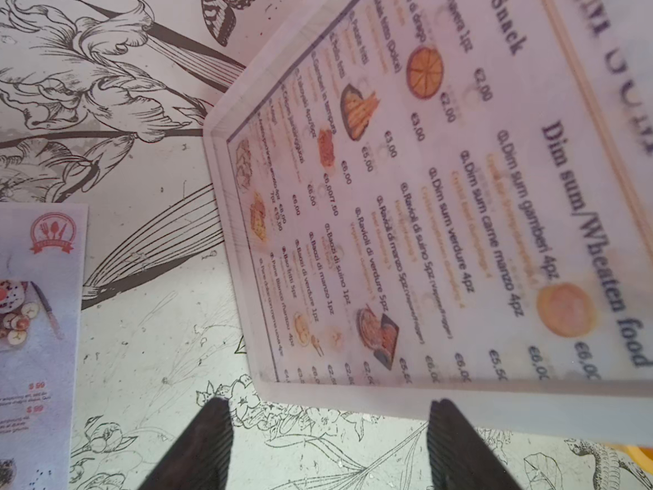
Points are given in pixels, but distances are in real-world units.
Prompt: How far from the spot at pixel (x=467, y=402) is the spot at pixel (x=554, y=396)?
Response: approximately 2.8 centimeters

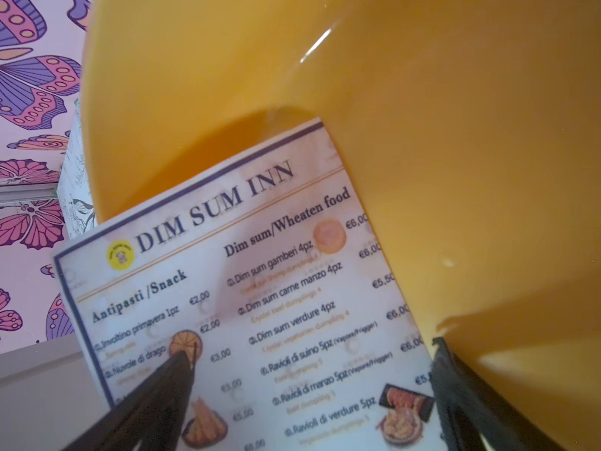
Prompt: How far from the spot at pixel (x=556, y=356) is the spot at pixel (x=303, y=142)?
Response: approximately 11.2 centimeters

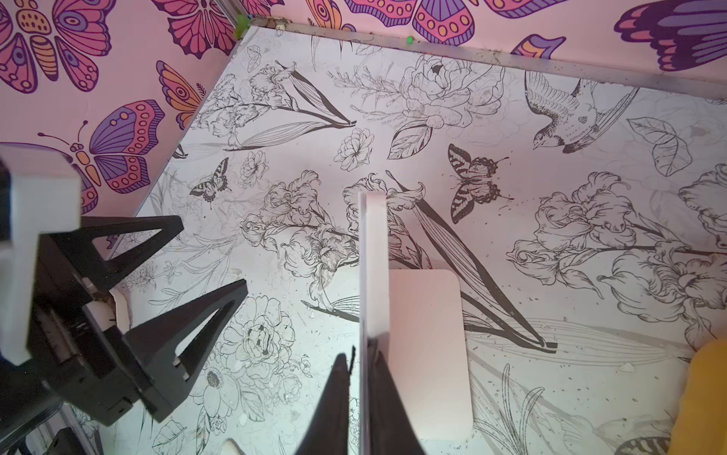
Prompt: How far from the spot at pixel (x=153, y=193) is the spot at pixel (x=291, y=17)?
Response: approximately 41.6 centimeters

